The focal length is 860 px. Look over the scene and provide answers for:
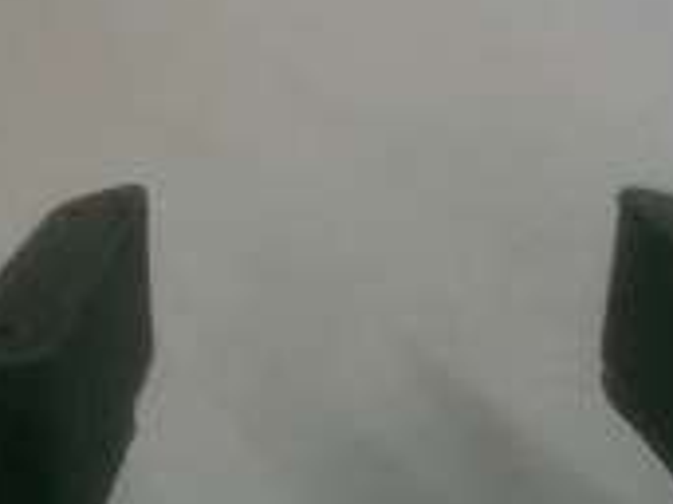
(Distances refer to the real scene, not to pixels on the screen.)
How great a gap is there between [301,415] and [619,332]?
0.196ft

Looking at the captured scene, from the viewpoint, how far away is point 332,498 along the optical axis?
13.4cm

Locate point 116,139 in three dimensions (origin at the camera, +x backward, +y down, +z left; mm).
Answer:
(-175, -23, 46)

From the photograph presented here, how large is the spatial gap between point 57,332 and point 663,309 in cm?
6.0

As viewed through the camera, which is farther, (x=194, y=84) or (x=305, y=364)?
(x=194, y=84)

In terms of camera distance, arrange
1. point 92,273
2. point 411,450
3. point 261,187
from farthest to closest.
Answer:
1. point 261,187
2. point 411,450
3. point 92,273

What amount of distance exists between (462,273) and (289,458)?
0.148 ft

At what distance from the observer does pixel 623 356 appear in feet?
0.321

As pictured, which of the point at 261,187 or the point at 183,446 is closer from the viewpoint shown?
the point at 183,446

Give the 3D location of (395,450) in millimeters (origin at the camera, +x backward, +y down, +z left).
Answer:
(-138, 31, -9)

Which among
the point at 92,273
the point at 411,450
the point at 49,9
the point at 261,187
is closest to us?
the point at 92,273

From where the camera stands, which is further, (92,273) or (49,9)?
(49,9)

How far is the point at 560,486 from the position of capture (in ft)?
0.440

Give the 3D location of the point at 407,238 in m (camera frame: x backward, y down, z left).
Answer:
(-0.159, -0.003, -0.013)

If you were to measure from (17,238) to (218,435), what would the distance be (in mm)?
57

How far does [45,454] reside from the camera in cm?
6.9

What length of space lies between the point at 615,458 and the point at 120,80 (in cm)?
12.4

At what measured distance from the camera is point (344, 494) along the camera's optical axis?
13.4cm

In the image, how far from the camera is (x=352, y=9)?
193 mm

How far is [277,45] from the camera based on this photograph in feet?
0.617

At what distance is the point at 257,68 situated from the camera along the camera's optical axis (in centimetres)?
18.4

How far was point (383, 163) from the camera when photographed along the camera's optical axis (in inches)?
6.65

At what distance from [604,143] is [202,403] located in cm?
9.2
